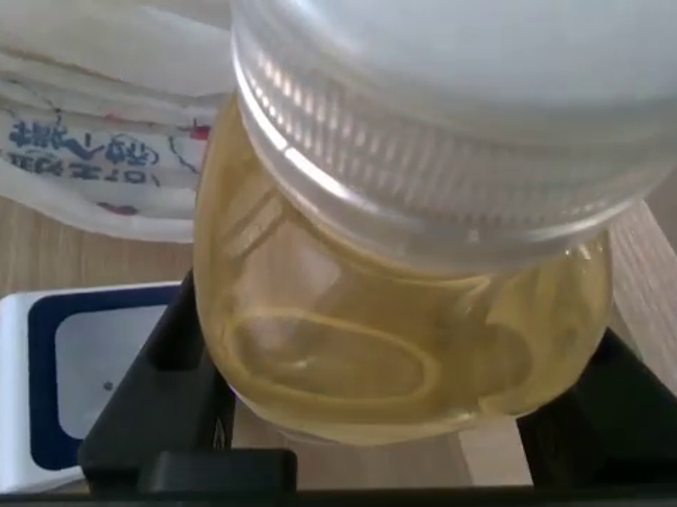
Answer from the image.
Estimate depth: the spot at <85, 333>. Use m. 0.231 m.
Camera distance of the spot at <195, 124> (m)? 0.406 m.
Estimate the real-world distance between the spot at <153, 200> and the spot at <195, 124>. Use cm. 9.2 cm.
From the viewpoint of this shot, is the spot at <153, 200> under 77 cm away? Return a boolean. True
